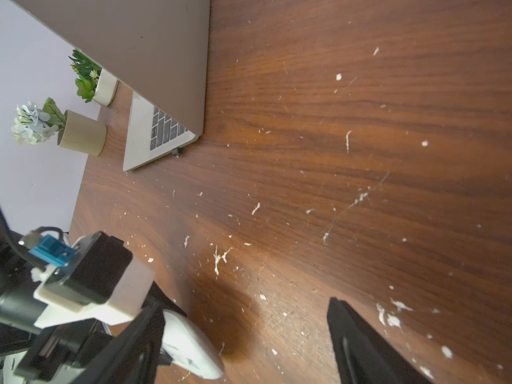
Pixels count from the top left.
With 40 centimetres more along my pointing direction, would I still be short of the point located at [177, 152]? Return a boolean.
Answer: False
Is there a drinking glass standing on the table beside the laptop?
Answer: No
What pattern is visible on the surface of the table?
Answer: The table surface shows a brown wood-grain pattern with darker streaks.
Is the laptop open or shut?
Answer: Open
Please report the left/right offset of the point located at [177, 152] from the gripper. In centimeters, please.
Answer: 8.5 to the left
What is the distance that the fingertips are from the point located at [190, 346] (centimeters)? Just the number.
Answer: 10.4
